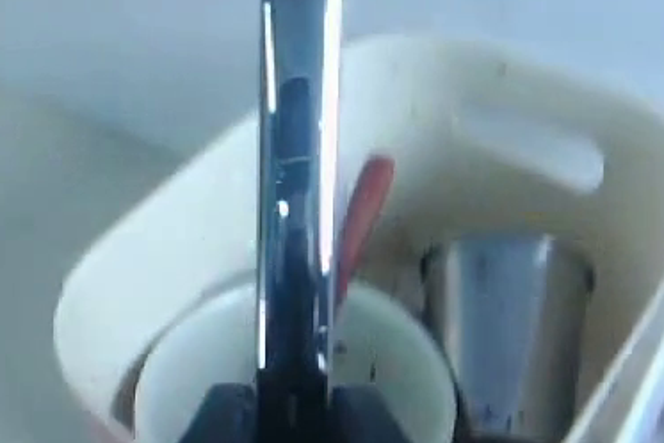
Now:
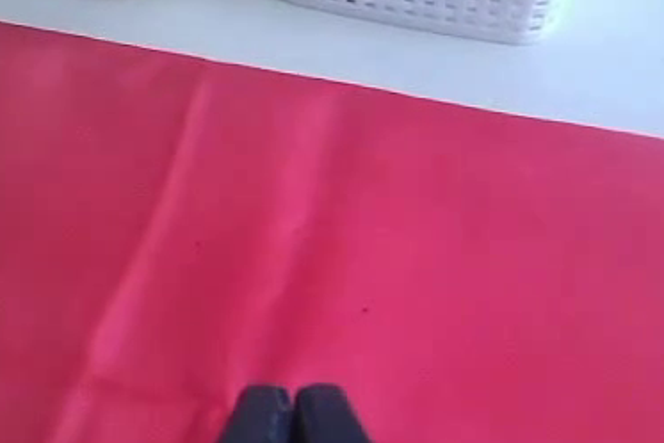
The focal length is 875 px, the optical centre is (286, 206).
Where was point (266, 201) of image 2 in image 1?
out of view
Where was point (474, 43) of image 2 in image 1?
out of view
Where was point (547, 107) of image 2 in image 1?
out of view
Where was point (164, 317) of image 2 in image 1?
out of view
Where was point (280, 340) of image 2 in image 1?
out of view
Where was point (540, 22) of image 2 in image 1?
out of view
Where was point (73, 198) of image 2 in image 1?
out of view
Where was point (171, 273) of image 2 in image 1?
out of view
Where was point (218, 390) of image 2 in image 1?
out of view
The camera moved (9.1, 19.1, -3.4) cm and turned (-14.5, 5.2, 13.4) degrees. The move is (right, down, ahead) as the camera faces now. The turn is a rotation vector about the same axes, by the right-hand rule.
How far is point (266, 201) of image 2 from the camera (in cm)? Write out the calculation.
In image 1: out of view, so can't triangulate
Depth by eye ≈ 33.6 cm
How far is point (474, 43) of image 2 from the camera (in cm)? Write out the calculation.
In image 1: out of view, so can't triangulate
Depth by eye ≈ 37.2 cm
